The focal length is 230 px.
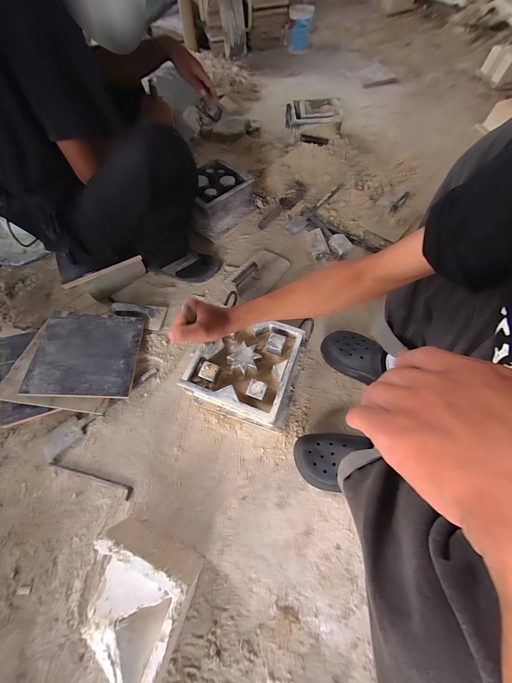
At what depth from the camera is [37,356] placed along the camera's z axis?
2.001ft

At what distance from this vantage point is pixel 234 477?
0.548 metres

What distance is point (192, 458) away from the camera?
0.574 meters

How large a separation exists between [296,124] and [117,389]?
1.361m

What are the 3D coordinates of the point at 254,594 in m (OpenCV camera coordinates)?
(-0.003, 0.507, 0.460)

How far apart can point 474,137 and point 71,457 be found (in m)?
2.259

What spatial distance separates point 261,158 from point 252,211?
14.95 inches

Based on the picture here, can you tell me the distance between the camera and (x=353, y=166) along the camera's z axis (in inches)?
41.50

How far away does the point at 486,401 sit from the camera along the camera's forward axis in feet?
0.324

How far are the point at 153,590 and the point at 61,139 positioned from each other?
2.811ft

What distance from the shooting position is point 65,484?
0.562 m

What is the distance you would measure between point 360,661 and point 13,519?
2.581ft

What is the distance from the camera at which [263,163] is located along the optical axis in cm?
108.8

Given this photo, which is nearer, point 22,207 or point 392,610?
point 392,610

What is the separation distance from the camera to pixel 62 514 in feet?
1.770

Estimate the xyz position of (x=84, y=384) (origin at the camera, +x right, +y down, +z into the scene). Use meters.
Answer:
(-0.451, 0.112, 0.606)

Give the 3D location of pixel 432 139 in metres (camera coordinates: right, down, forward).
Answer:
(0.969, -1.107, 1.262)

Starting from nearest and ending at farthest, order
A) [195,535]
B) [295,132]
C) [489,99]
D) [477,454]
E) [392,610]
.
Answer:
[477,454] → [392,610] → [195,535] → [295,132] → [489,99]

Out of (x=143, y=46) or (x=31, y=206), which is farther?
(x=143, y=46)

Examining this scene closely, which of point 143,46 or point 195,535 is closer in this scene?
point 195,535

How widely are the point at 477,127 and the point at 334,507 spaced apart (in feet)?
6.481

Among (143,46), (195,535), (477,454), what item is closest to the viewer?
(477,454)

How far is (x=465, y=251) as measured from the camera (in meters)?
0.245
